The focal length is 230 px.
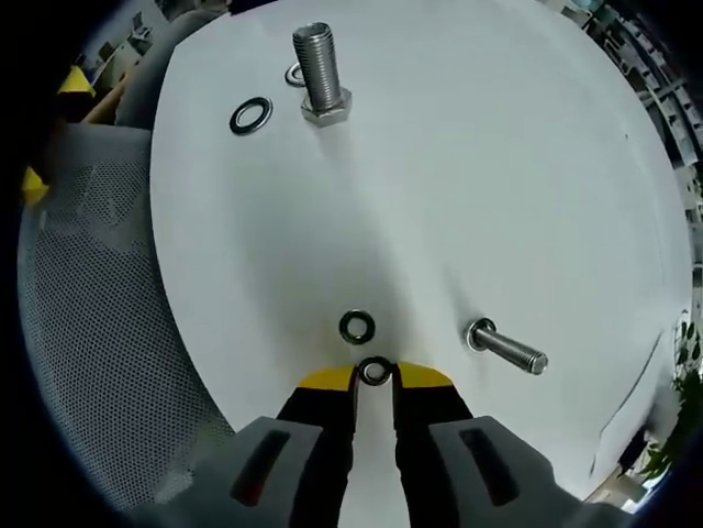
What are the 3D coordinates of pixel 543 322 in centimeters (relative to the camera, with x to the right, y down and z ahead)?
(12.2, 4.2, 12.2)

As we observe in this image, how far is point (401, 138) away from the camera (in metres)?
0.129

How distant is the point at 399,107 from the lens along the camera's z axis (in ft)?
0.427

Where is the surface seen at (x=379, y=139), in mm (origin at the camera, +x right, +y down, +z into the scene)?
(8, -76, 129)

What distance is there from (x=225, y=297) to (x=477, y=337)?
15.0cm

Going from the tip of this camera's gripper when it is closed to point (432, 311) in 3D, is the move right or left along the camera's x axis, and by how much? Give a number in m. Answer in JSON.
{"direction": "right", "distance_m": 0.025}

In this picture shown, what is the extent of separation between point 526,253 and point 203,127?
0.857ft

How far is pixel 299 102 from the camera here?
131 millimetres

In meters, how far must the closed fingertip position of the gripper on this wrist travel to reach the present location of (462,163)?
0.128

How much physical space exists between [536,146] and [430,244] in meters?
0.128

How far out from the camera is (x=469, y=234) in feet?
0.411

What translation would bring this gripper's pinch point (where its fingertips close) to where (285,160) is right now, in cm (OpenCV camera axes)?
(-6.2, -11.9, 0.1)

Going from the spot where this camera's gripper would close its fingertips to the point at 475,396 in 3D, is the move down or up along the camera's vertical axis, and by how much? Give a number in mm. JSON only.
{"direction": "down", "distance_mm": 31}

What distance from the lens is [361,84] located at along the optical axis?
13.2 centimetres

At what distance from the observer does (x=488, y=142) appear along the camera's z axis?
12.9cm

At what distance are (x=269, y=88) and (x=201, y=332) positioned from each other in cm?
18.8

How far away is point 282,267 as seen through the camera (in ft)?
0.410

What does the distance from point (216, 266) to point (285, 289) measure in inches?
2.00

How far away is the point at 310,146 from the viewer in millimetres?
129

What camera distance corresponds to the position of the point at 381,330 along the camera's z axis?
0.123 m

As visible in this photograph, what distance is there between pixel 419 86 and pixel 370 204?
10.4 centimetres

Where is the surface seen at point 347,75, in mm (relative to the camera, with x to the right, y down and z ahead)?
(-14, -141, 132)
